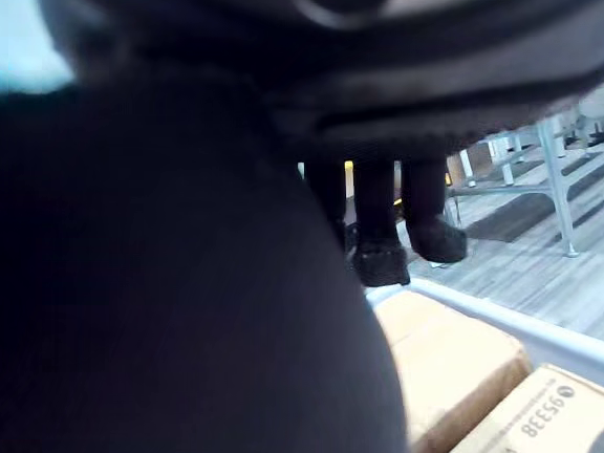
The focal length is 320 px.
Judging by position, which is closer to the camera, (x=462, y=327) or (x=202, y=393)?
(x=202, y=393)

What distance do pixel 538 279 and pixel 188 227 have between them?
4.719ft

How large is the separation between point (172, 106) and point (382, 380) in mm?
61

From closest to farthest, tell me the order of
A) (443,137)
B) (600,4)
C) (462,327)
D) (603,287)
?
(600,4)
(443,137)
(462,327)
(603,287)

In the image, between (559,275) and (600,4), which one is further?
(559,275)

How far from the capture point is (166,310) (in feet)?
0.146

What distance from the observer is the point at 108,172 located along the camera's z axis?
4.6 cm

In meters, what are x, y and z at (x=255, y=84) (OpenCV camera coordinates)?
(-0.008, -0.024, 0.054)

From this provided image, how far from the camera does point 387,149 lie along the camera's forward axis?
7.2 cm

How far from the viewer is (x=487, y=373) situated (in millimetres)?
220

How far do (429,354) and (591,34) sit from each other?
10.04 inches

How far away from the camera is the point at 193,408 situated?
0.144 feet

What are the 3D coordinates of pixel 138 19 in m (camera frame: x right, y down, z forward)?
(-0.023, -0.029, 0.046)

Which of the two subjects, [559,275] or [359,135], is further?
[559,275]

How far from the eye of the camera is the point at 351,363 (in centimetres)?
5.6

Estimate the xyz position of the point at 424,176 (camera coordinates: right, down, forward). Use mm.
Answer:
(40, -16, 102)

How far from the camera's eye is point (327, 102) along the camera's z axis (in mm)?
57

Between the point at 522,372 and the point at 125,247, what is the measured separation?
265 millimetres

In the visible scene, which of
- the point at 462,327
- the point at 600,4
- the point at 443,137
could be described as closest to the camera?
the point at 600,4

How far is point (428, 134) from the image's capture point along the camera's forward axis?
6.5 cm

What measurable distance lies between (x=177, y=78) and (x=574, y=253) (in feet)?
5.211

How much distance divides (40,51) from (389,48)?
0.069m

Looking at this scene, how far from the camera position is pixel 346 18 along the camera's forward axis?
4.4cm
